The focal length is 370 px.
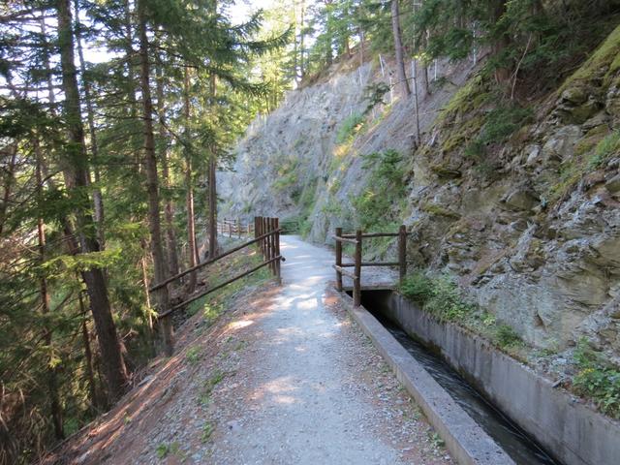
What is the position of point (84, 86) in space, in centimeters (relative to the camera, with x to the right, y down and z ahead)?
(-458, -296, 746)

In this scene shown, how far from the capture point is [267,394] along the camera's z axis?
4445mm

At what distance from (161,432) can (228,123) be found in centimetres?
1235

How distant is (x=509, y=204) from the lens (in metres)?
6.78

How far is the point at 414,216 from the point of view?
960 cm

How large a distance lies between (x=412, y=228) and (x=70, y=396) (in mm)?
10767

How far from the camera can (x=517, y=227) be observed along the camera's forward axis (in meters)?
6.43

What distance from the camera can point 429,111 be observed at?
1416 cm

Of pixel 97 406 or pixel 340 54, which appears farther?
pixel 340 54

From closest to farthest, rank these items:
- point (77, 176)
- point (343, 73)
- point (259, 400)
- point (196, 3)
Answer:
point (259, 400)
point (77, 176)
point (196, 3)
point (343, 73)

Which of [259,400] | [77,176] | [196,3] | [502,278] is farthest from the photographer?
[196,3]

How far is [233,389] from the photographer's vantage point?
4.68 metres

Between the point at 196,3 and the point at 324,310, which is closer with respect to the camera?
the point at 324,310

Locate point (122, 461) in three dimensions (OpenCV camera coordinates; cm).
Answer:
(-237, 289, 464)

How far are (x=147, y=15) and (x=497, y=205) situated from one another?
7681 mm

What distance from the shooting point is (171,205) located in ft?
48.8

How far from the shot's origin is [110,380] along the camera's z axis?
810 centimetres

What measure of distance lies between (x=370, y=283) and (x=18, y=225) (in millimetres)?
6741

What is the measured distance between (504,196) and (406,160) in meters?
6.43

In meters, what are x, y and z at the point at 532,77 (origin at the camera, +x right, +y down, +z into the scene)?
(4.54, -3.17, 7.49)

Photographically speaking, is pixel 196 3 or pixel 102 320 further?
pixel 196 3

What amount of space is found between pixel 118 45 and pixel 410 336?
821cm

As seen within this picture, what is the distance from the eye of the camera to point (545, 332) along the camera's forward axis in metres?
4.91
